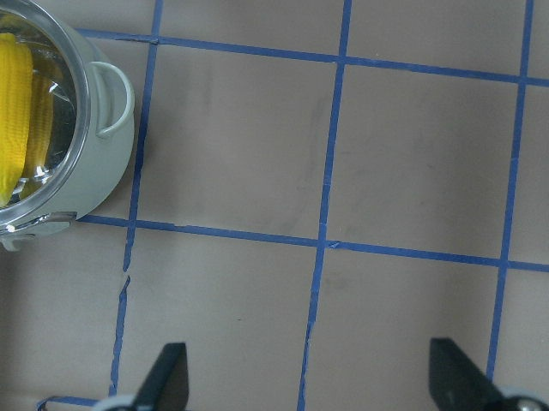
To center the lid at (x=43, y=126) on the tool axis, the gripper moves 29 cm left and 12 cm up.
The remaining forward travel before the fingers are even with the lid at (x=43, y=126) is 31 cm.
